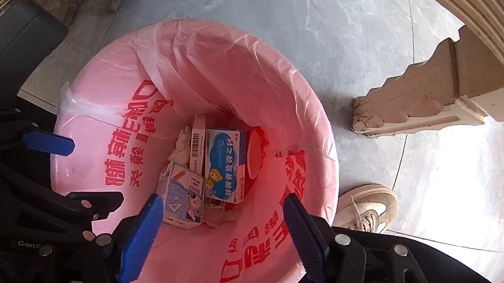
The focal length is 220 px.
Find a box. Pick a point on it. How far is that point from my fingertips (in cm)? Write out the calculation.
Where the fingertips would meet: pixel (224, 201), depth ≈ 12.9 cm
Box: pixel (226, 146), depth ≈ 32.0 cm
Ahead = object depth − fingertip depth = 32.0 − 12.9 = 19.1 cm
Right of the fingertips ≈ 0.4 cm
Down from the fingertips ≈ -3.0 cm
Straight-line distance = √(ahead² + right² + down²) = √(19.1² + 0.4² + (-3.0)²) = 19.3 cm
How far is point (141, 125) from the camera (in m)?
0.277
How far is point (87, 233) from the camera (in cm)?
7.9
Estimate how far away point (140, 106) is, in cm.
26.0
